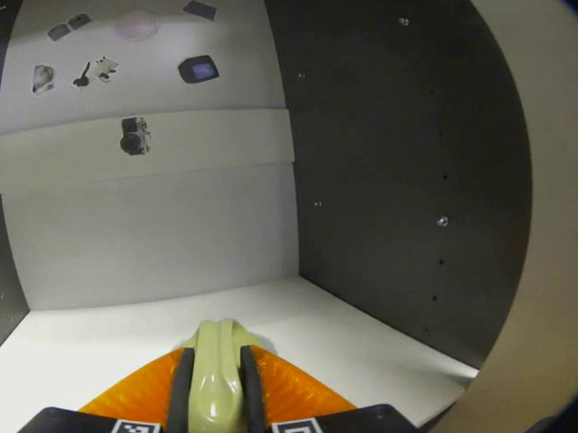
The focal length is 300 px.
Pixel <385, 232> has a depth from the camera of 24.6 centimetres.
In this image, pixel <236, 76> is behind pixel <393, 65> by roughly 13.5 centimetres.
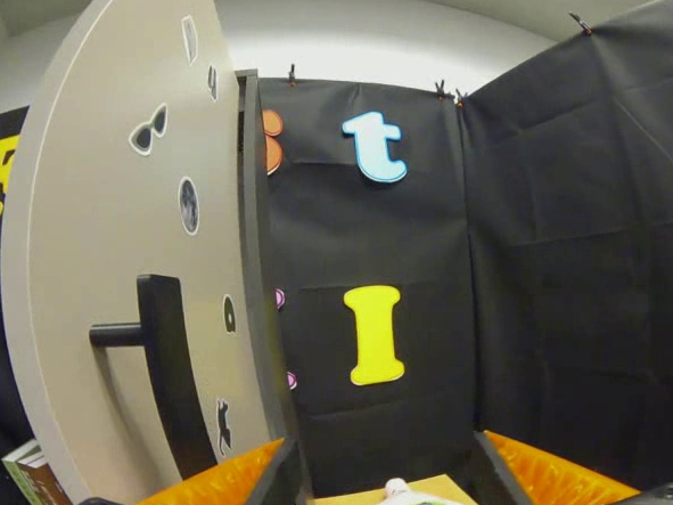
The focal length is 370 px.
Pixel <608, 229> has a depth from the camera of 68.1 centimetres.
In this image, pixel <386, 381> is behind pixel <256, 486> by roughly 91.1 centimetres.
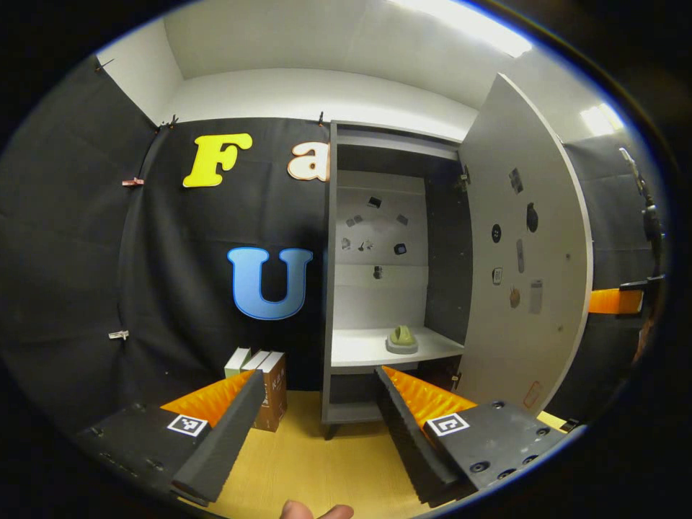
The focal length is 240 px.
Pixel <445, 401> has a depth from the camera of 9.2 centimetres.
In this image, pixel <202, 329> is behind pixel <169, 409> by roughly 66.9 centimetres.
